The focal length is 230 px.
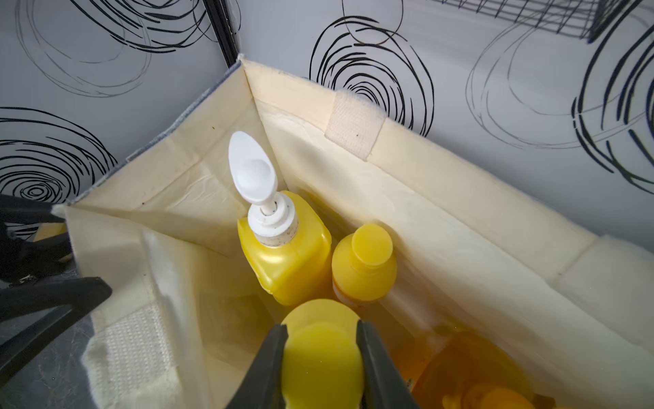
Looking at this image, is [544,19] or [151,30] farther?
[151,30]

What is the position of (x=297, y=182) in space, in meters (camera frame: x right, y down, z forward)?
(-0.024, -0.020, 0.238)

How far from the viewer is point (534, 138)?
14.43 inches

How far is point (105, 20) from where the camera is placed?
44.7 cm

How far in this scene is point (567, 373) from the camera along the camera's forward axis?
13.7 cm

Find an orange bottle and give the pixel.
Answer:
(478, 372)

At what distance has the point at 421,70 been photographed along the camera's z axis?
0.41m

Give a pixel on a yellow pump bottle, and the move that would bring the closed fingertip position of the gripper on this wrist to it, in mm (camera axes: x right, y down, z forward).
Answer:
(283, 255), offset (-29, -14, 79)

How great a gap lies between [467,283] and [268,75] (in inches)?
7.95

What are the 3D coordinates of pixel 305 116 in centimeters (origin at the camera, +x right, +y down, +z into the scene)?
(-1.2, -6.6, 18.6)

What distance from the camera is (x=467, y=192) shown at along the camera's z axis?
139 millimetres

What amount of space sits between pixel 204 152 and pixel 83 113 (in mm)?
537

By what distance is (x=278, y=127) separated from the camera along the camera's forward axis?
20.5 centimetres

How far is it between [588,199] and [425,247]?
41.8 cm

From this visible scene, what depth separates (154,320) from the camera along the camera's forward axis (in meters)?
0.13

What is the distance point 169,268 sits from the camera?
0.514ft

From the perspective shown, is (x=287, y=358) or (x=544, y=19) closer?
(x=287, y=358)

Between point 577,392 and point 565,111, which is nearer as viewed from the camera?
point 577,392

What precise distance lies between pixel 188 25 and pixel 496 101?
0.69 meters
